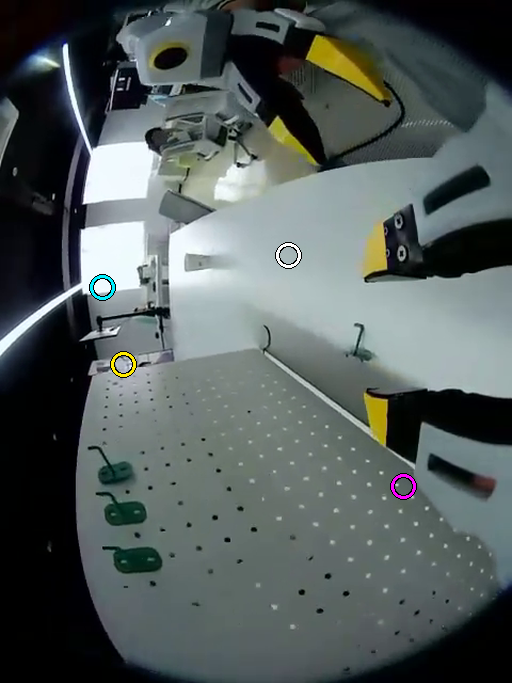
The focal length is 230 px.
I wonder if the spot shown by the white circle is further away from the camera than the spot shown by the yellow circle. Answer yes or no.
no

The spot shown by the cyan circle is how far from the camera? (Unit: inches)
181

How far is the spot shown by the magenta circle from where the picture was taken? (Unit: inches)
7

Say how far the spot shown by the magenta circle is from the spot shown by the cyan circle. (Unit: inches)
245

